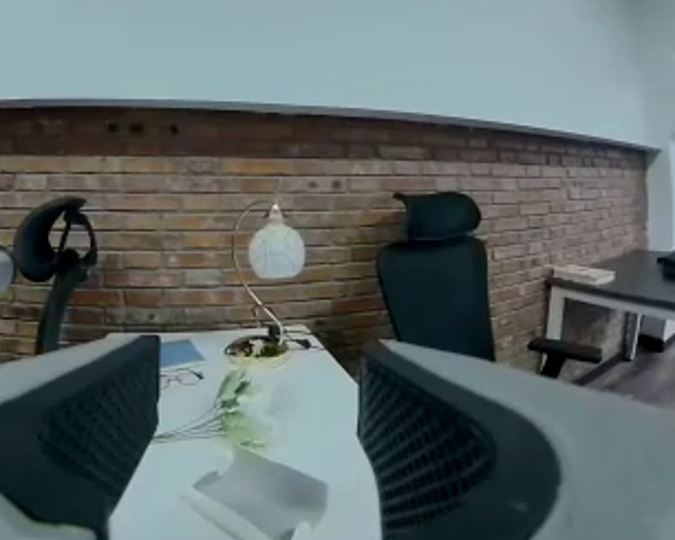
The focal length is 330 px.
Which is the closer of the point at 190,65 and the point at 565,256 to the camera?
the point at 190,65

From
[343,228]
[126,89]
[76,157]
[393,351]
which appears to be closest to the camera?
[393,351]

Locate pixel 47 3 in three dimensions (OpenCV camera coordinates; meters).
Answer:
(-0.783, -0.709, 0.499)

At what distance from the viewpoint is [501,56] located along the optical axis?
3.746 feet

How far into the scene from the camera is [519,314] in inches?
61.92

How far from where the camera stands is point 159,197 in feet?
2.893

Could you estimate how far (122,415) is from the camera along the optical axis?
3.03 inches

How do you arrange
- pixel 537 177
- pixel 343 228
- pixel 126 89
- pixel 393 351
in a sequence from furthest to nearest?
pixel 537 177, pixel 343 228, pixel 126 89, pixel 393 351

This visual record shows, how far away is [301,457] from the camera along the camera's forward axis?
21.01 inches

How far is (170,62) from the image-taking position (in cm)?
69.3

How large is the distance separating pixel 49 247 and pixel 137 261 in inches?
14.66

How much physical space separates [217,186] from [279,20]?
1.775 feet

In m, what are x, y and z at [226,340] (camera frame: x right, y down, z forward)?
(-0.305, 0.209, 0.929)

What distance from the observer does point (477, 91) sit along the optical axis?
3.641ft

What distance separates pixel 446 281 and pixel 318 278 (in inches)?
16.13

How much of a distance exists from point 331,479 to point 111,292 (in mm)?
805

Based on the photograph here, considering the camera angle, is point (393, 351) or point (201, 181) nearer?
point (393, 351)

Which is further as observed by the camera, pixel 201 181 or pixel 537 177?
pixel 537 177

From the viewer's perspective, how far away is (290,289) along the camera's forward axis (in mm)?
1097

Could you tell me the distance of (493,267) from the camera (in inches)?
56.82

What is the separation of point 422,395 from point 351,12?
1.144 m

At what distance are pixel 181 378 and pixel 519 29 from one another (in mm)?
1757

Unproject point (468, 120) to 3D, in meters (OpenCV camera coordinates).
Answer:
(0.493, -0.510, 1.124)
